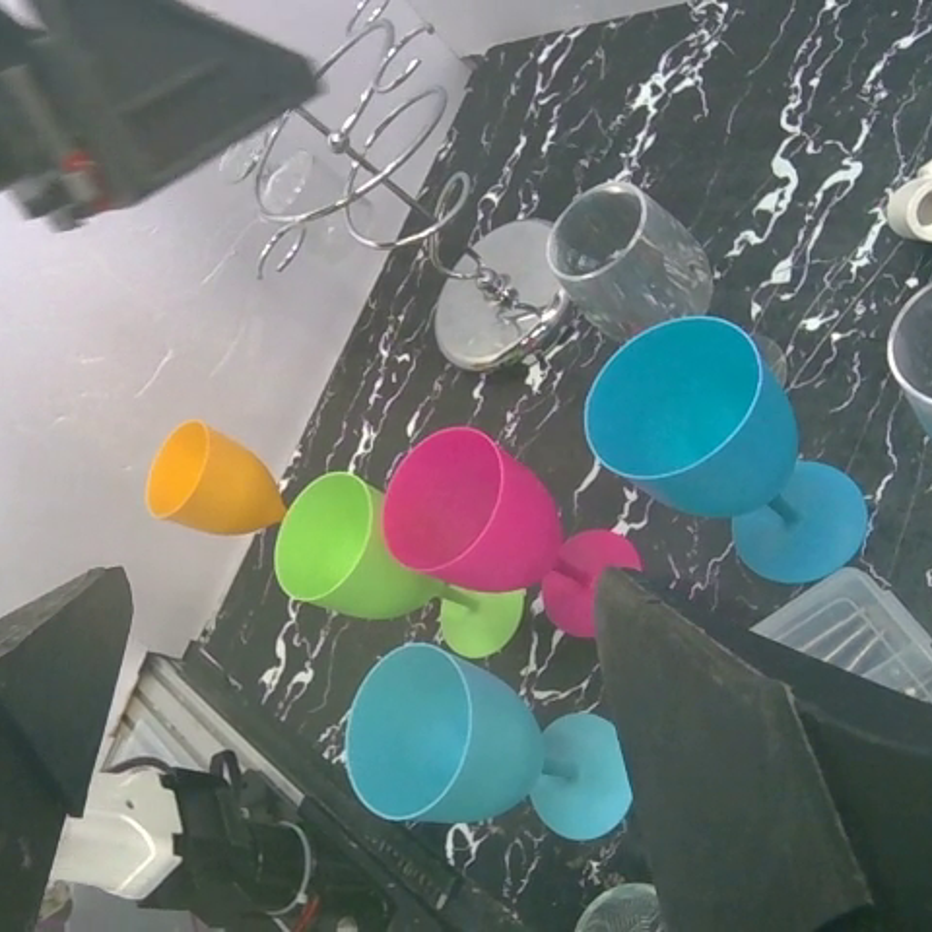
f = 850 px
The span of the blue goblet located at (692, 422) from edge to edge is 6.9 centimeters.
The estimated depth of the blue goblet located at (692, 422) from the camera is 43.6 centimeters.
